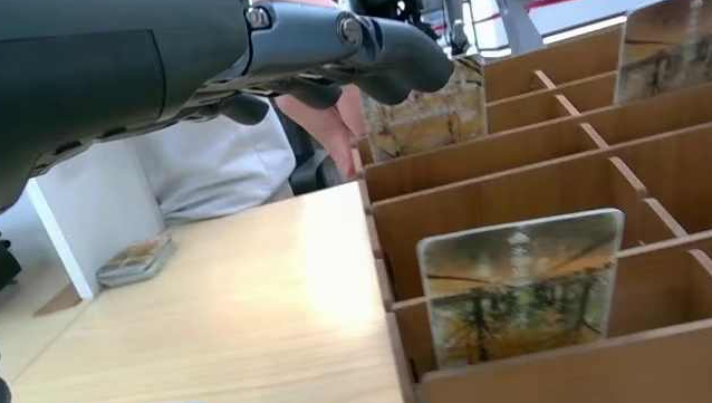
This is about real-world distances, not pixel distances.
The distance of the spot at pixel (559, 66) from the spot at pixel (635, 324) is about 15.0 centimeters.
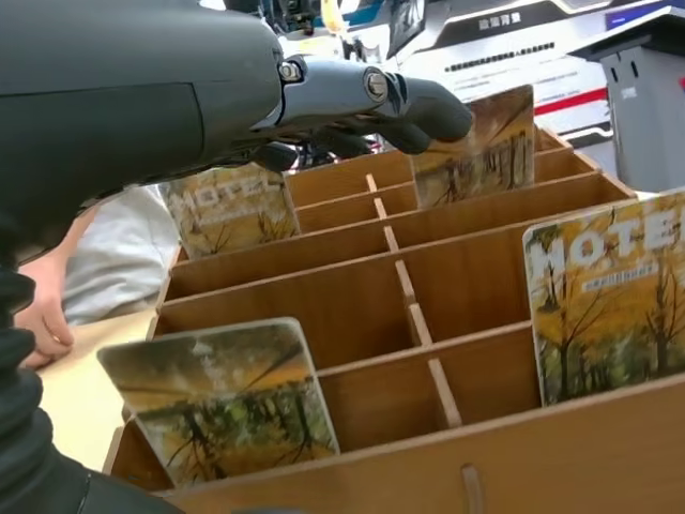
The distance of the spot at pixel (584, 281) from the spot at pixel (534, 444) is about 5.0 centimeters.
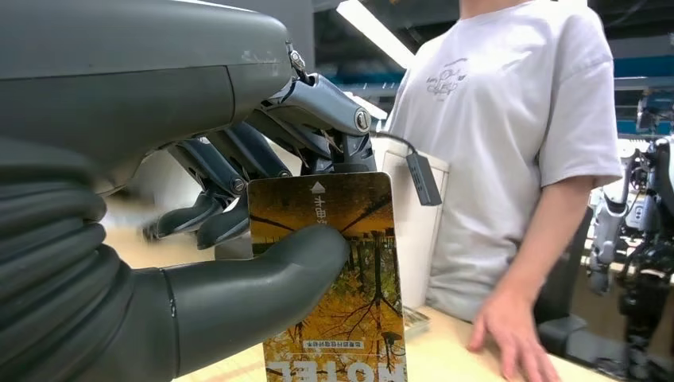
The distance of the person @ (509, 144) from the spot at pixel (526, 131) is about 3.3 centimeters.
